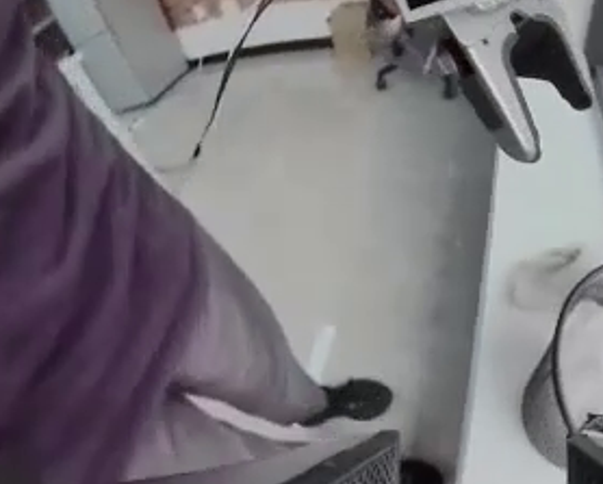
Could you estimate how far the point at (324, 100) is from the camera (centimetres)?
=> Maybe 151.8 centimetres.
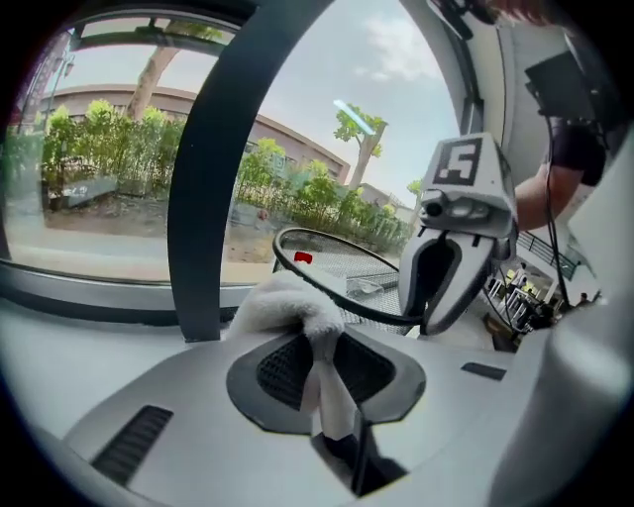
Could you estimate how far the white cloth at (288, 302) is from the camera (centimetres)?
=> Maybe 9.2 centimetres.
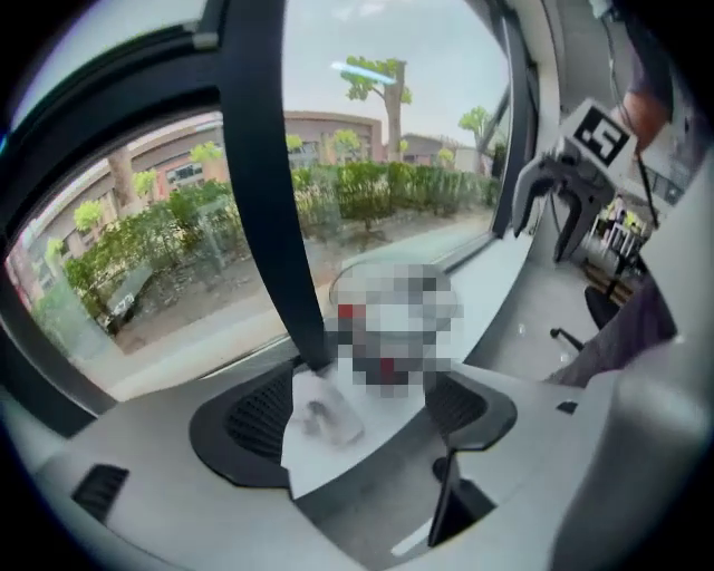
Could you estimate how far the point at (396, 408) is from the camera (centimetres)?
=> Maybe 30.5 centimetres.
